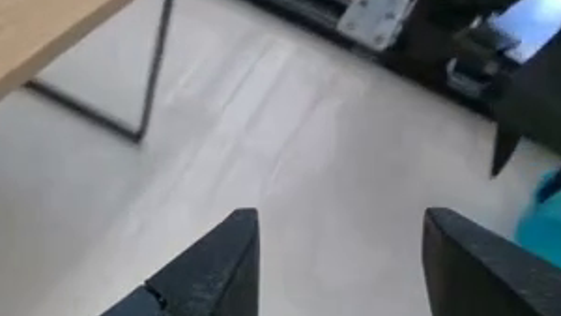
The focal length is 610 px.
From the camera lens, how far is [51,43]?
0.810 feet

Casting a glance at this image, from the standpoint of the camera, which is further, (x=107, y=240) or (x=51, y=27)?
(x=107, y=240)

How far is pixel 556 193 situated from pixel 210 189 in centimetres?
25.1

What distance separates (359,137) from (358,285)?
0.487 ft

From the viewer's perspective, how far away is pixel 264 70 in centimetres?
53.7

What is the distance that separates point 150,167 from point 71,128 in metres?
0.062

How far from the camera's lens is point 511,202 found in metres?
0.511

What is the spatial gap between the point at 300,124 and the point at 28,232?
22.8 centimetres

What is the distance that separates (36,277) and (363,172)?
0.828 ft

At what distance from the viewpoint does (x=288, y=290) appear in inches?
15.15

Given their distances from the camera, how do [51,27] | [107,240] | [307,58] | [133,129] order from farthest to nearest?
[307,58] > [133,129] > [107,240] > [51,27]

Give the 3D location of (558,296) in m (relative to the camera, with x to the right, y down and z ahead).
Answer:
(0.033, 0.016, 0.072)

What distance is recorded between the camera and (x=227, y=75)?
0.515m

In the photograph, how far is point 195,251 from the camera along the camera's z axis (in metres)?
0.088

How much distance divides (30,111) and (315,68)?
0.833 ft

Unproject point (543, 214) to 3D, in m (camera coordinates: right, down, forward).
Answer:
(0.193, 0.041, 0.443)

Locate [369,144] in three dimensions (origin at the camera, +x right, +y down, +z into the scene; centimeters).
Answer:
(7.5, -1.1, 50.9)

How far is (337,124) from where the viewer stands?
1.686ft

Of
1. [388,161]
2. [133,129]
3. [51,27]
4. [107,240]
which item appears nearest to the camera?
[51,27]

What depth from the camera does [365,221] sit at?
1.460 ft

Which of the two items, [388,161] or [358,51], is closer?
[388,161]

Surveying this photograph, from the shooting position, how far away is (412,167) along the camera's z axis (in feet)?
1.653

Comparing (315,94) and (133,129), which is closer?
(133,129)
